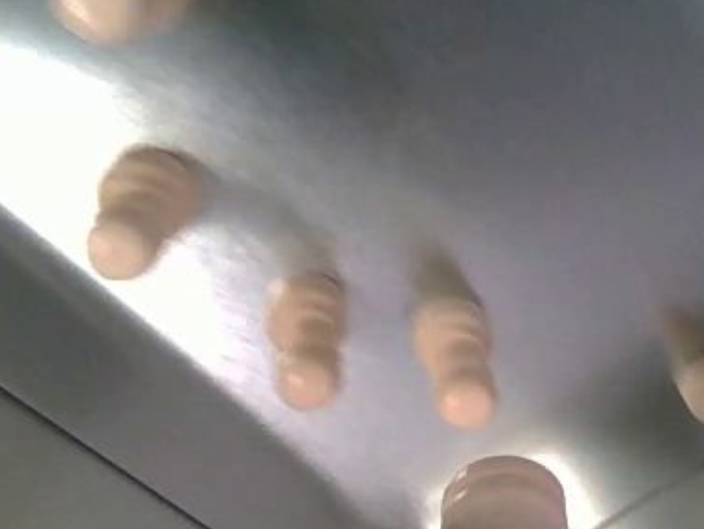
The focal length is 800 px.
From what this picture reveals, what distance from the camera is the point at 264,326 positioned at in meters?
0.166

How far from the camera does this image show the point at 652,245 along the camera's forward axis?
0.159 m

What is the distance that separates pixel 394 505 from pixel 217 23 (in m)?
0.114

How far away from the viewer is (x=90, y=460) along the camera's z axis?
0.591ft

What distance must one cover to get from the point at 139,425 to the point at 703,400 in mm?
122

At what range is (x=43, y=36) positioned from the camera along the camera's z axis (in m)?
0.141

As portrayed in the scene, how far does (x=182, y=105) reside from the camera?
0.146m

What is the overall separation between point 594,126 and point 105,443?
12.0cm

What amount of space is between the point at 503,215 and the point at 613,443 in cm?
6.8

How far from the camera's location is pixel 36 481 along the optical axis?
16.7 centimetres

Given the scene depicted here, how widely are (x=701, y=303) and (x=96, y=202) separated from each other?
123 mm

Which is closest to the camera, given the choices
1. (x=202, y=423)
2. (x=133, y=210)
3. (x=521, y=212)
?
(x=133, y=210)

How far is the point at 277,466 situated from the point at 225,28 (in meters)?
0.094

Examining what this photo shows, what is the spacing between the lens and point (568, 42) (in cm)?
14.0

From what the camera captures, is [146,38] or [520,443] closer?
[146,38]

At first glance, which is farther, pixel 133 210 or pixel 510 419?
pixel 510 419

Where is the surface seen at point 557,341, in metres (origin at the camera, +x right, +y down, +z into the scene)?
(0.045, 0.017, 0.169)

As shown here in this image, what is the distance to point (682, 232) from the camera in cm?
15.8

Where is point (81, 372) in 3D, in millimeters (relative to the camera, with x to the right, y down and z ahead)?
(-53, 22, 171)

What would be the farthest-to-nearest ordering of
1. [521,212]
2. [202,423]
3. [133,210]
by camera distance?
1. [202,423]
2. [521,212]
3. [133,210]

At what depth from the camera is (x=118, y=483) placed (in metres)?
0.183

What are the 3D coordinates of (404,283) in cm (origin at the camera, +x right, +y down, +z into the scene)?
(1.1, 0.4, 16.2)
